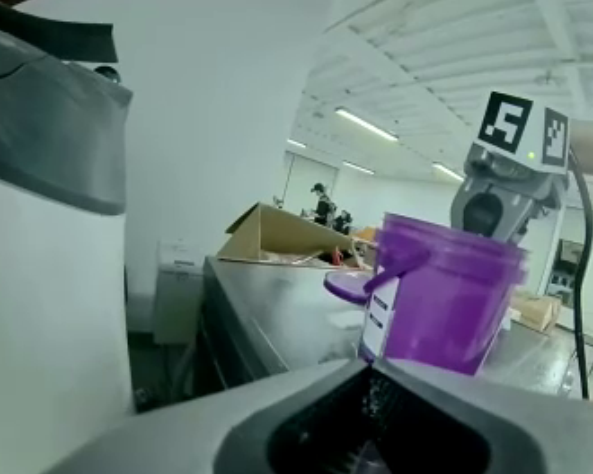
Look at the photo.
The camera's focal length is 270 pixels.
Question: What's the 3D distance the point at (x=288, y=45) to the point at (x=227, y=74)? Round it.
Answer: 0.4 m

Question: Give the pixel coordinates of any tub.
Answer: (x=444, y=300)

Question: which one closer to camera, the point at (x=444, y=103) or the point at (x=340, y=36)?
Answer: the point at (x=340, y=36)

